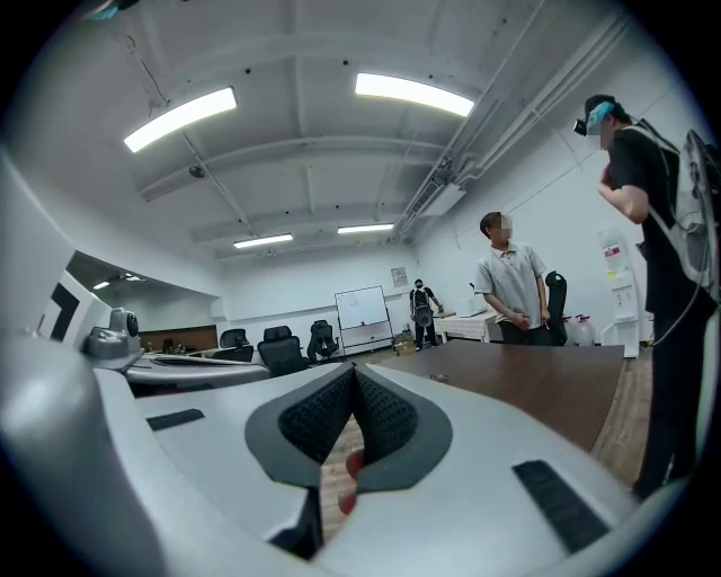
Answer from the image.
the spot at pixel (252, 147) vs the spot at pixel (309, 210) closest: The spot at pixel (252, 147)
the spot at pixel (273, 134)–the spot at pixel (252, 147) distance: 1.1 feet
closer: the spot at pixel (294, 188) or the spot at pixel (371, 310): The spot at pixel (294, 188)
